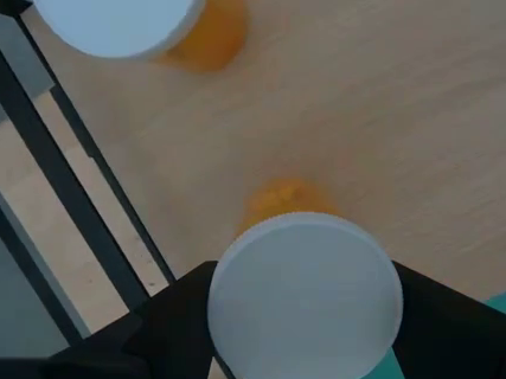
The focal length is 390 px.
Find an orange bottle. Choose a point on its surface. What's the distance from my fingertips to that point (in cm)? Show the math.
Where the fingertips would meet: at (300, 280), depth ≈ 11.0 cm
Orange bottle: at (306, 299), depth ≈ 8.5 cm
Ahead = object depth - fingertip depth = 8.5 - 11.0 = -2.5 cm
Right of the fingertips ≈ -0.1 cm
Down from the fingertips ≈ 0.0 cm
Total distance = √(ahead² + right² + down²) = √((-2.5)² + (-0.1)² + 0.0²) = 2.5 cm
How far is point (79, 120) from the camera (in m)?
0.170
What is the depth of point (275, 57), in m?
0.148
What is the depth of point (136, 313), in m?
0.074
